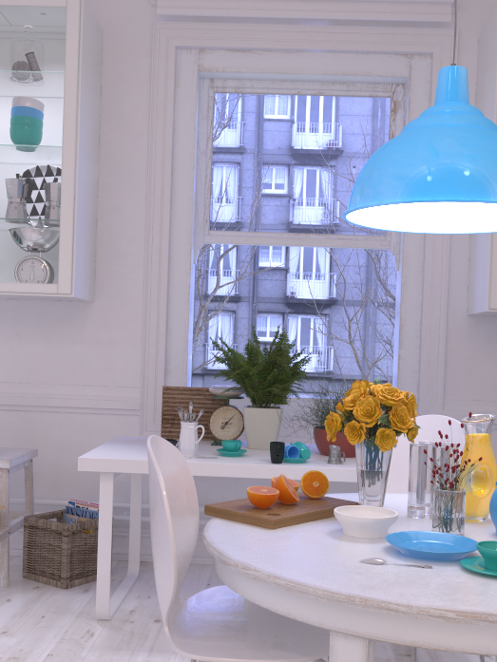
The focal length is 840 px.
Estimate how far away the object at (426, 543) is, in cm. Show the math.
Edge pixels: (385, 539), (476, 545)
True size ≈ 19.1 cm
Size in pixels = sqrt((476 - 385)^2 + (545 - 539)^2) = 91 px
Depth = focal length * true size / size in pixels = 840 * 19.1 / 91 = 176.3 cm
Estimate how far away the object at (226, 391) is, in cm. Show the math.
Edge pixels: (209, 390), (243, 392)
True size ≈ 14.9 cm
Size in pixels = sqrt((243 - 209)^2 + (392 - 390)^2) = 34 px
Depth = focal length * true size / size in pixels = 840 * 14.9 / 34 = 368.1 cm
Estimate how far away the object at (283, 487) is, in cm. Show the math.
Edge pixels: (248, 495), (329, 482)
True size ≈ 21.0 cm
Size in pixels = sqrt((329 - 248)^2 + (495 - 482)^2) = 82 px
Depth = focal length * true size / size in pixels = 840 * 21.0 / 82 = 215.1 cm
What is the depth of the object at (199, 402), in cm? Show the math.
Edge pixels: (162, 403), (228, 403)
True size ≈ 29.6 cm
Size in pixels = 228 - 162 = 66 px
Depth = focal length * true size / size in pixels = 840 * 29.6 / 66 = 376.7 cm
